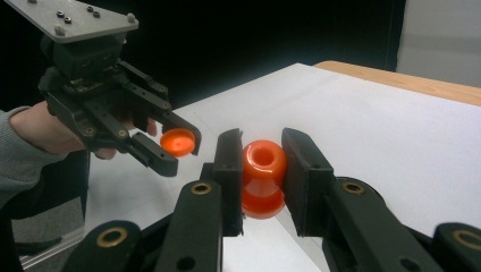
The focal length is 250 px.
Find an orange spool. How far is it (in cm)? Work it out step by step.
Location: (264, 155)
Edge pixels: (263, 218), (265, 140)
Size in pixels = sqrt((265 - 263)**2 + (218 - 140)**2) = 78 px
Real size ~ 3.1 cm
Distance = focal length * real size / size in pixels = 250 * 3.1 / 78 = 9.9 cm
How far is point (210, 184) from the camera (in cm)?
7.2
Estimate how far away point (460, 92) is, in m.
0.40
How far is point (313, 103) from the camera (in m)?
0.42
